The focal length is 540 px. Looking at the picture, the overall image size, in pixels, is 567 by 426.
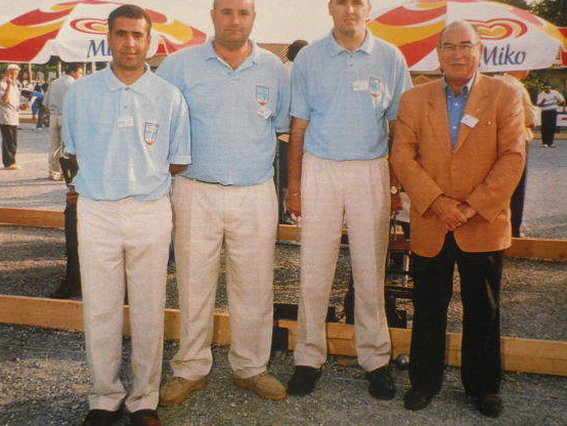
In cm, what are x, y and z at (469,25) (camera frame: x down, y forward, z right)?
(-107, 309, 105)

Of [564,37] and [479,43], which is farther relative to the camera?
[564,37]

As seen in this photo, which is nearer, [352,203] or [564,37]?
[352,203]

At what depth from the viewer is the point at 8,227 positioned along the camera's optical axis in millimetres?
7406

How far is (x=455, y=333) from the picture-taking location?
4.12m

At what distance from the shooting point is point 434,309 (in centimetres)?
332

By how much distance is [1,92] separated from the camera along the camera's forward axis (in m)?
11.8

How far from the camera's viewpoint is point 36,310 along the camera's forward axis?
172 inches

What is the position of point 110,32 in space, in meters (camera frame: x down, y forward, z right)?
(-0.97, 2.92, -0.93)

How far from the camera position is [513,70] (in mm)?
5232

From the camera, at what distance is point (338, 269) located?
19.9 ft

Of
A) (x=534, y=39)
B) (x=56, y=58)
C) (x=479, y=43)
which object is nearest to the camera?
(x=479, y=43)

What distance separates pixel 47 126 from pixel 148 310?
22.8 m

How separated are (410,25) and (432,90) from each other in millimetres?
2691

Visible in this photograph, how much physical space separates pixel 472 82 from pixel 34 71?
78.4 m

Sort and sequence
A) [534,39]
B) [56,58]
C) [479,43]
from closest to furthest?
1. [479,43]
2. [534,39]
3. [56,58]

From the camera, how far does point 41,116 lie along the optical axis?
72.8 ft

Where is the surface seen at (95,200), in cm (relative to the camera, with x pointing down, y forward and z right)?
(-7, 288, -100)

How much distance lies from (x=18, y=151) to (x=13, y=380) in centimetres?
1360

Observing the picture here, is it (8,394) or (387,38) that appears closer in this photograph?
(8,394)

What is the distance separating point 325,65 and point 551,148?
16454 mm

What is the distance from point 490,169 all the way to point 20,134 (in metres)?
20.2

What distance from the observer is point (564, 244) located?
247 inches
